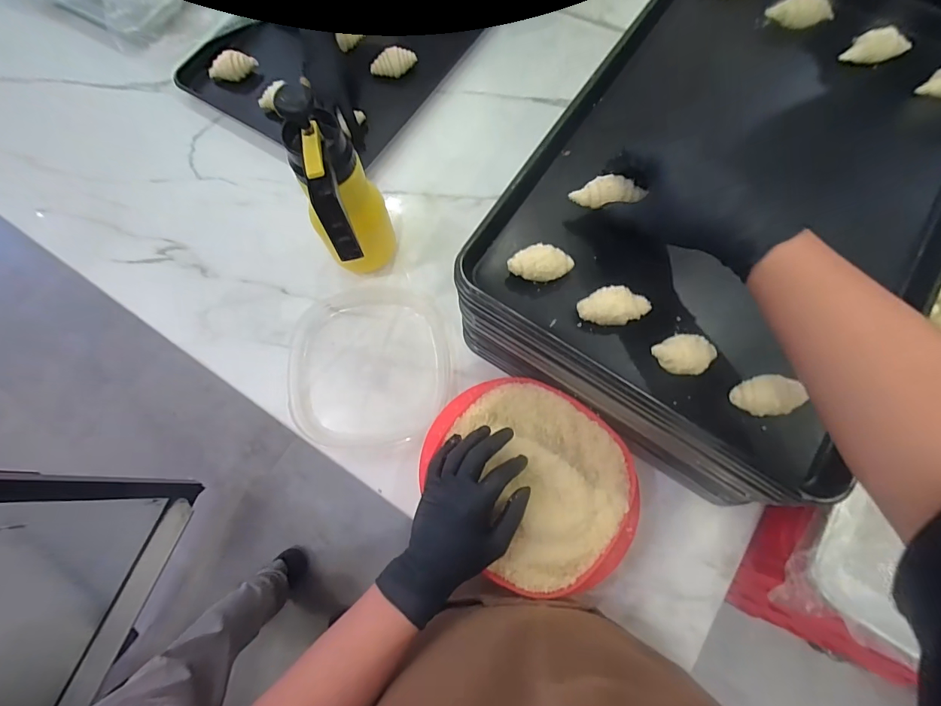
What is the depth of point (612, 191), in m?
0.427
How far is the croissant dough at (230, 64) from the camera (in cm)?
74.7
